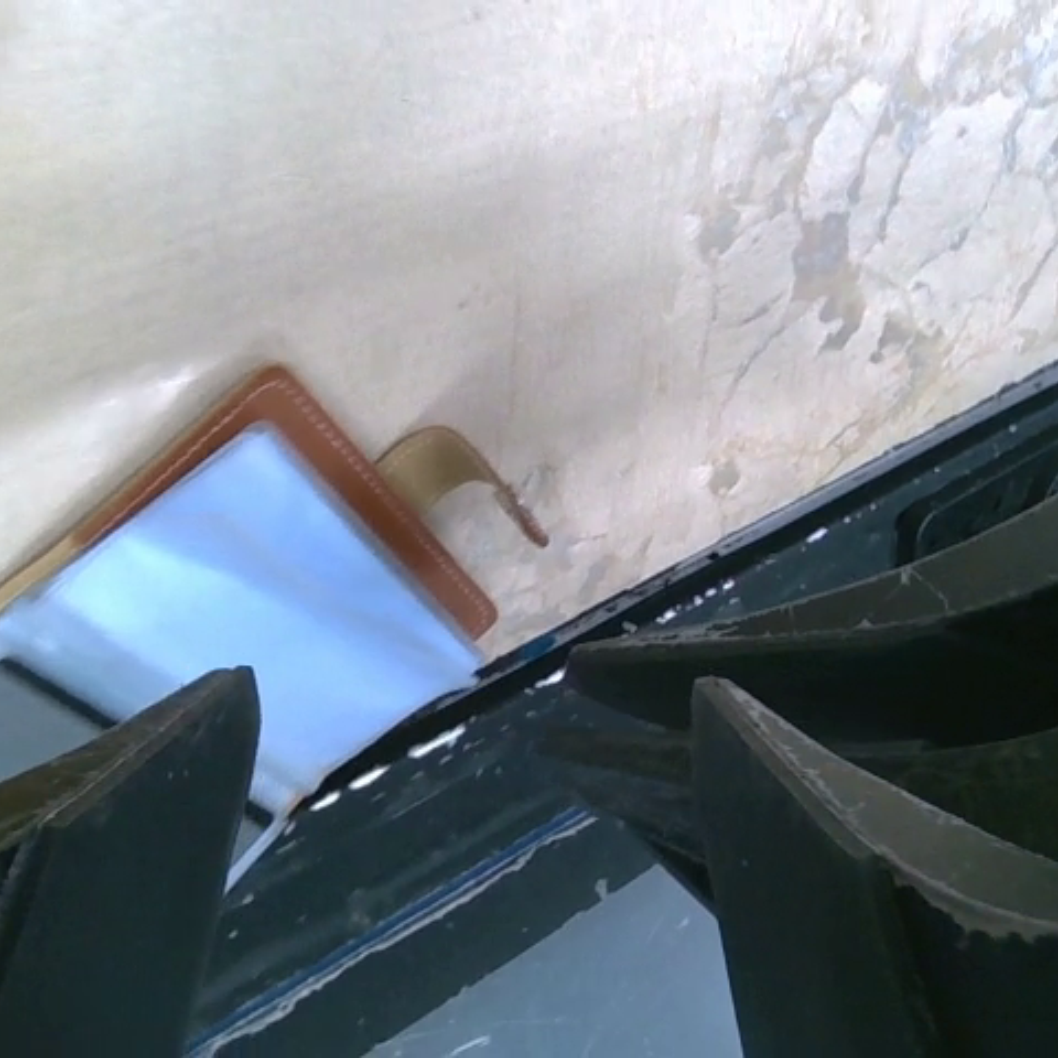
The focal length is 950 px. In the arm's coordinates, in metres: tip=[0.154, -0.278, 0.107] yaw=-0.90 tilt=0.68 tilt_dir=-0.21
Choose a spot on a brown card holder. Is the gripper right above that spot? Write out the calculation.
Brown card holder: pixel (270, 397)
Spot straight below the gripper: (292, 518)
Offset right in the picture: about 0.002 m
Offset up in the picture: about 0.024 m
Picture right, in the arm's axes = (cos(yaw), sin(yaw)) = (cos(-0.90), sin(-0.90)) = (0.622, -0.783)
Picture up, in the arm's axes = (-sin(yaw), cos(yaw)) = (0.783, 0.622)
Move = offset right * picture right + offset up * picture up = 0.002 * (0.622, -0.783) + 0.024 * (0.783, 0.622) = (0.020, 0.013) m
New position = tip + move = (0.154, -0.278) + (0.020, 0.013) = (0.174, -0.265) m
Distance to move = sqrt(0.020^2 + 0.013^2) = 0.024 m
Lined up (within 0.02 m)? 0.024 >= 0.02, so no
